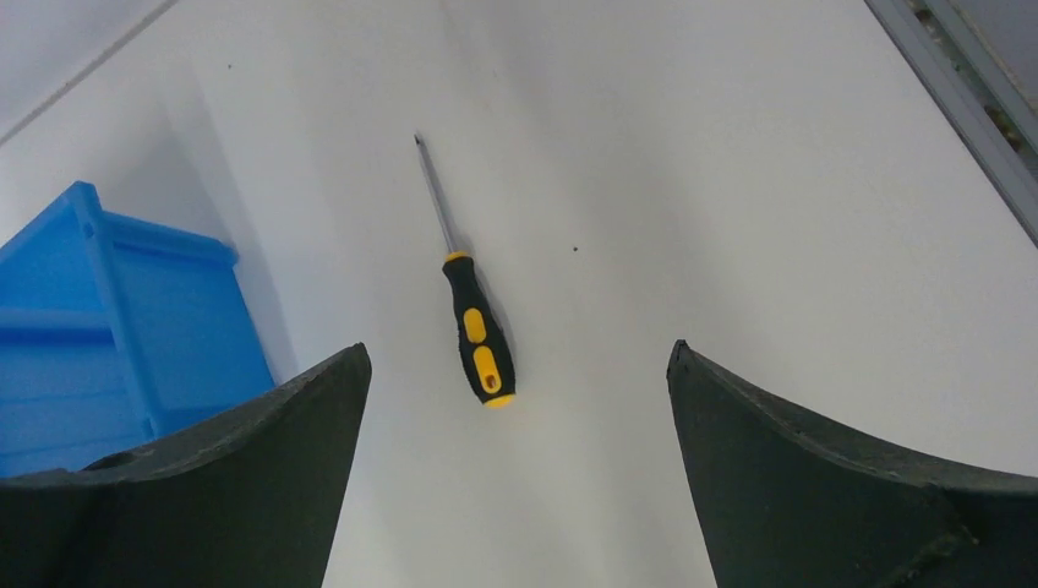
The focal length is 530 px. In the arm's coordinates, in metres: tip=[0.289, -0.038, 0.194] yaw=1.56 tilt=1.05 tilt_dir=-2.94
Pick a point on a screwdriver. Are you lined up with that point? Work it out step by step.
Screwdriver: pixel (481, 336)
Where the gripper would land, going straight down: (624, 356)
Error right in the picture ≈ -0.083 m
Error up in the picture ≈ 0.013 m
Picture right, in the arm's axes = (cos(yaw), sin(yaw)) = (cos(1.56), sin(1.56)) = (0.011, 1.000)
Picture up, in the arm's axes = (-sin(yaw), cos(yaw)) = (-1.000, 0.011)
Move = error right × picture right + error up × picture up = -0.083 × (0.011, 1.000) + 0.013 × (-1.000, 0.011) = (-0.014, -0.083) m
Target = tip + move = (0.289, -0.038) + (-0.014, -0.083) = (0.275, -0.121) m
Distance to move = √((-0.014)² + (-0.083)²) = 0.084 m
Lined up (within 0.02 m)? 0.084 ≥ 0.02, so no
